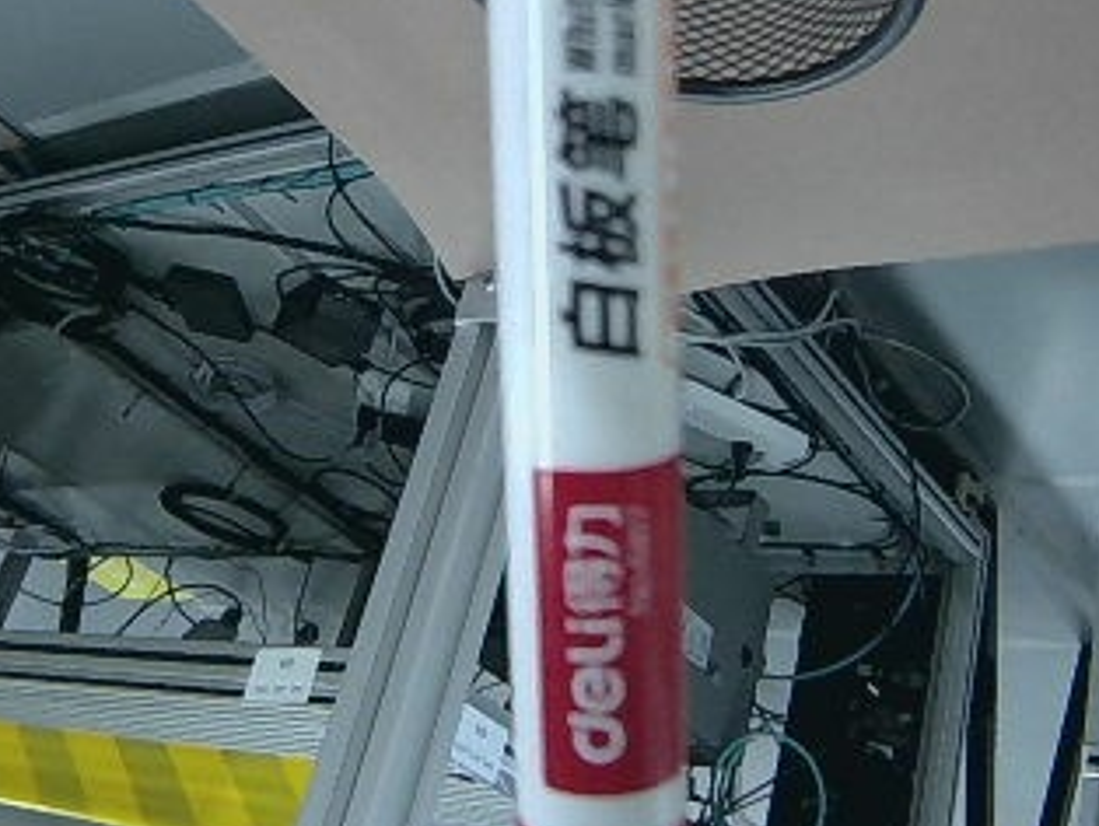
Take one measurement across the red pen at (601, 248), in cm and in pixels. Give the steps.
Real size ≈ 1.2 cm
Edge pixels: (494, 251), (662, 247)
Apparent size = √((662 - 494)² + (251 - 247)²) = 168 px
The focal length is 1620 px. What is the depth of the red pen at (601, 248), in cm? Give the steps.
Distance from the camera = focal length × real size / apparent size = 1620 × 1.2 / 168 = 11.6 cm
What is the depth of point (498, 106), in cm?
11.9
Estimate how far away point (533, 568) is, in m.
0.123
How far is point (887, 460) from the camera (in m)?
2.316
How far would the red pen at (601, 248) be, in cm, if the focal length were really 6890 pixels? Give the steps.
Distance from the camera = focal length × real size / apparent size = 6890 × 1.2 / 168 = 49.2 cm
